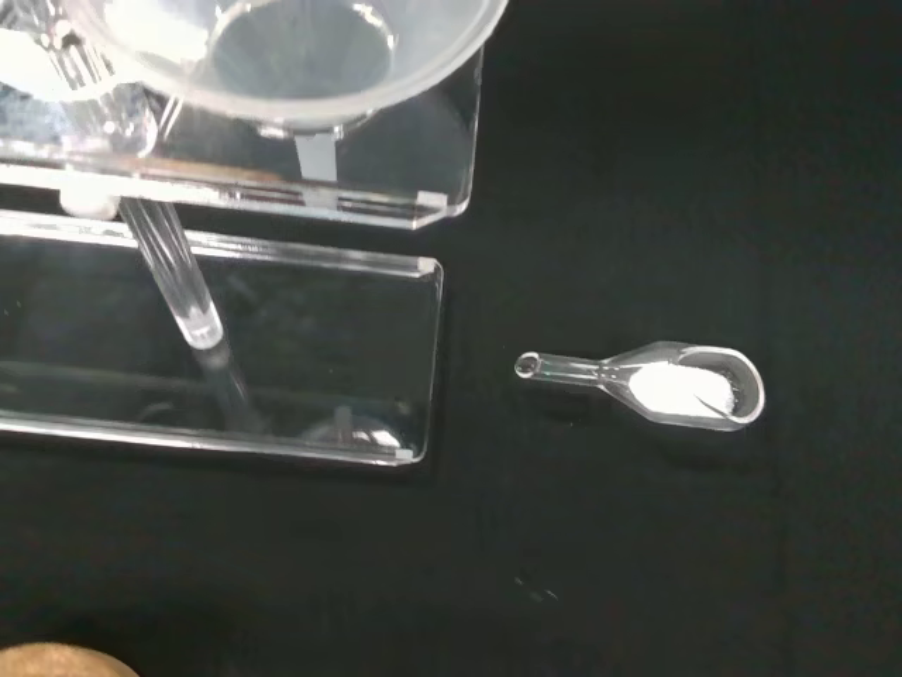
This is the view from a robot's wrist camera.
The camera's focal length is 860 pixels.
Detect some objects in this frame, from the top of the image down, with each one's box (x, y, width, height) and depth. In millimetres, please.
- clear plastic bowl: [63, 0, 444, 128]; 208 mm
- clear acrylic rack: [0, 51, 482, 416]; 376 mm
- glass weighing scoop: [514, 341, 251, 91]; 374 mm
- white powder: [629, 362, 107, 55]; 373 mm

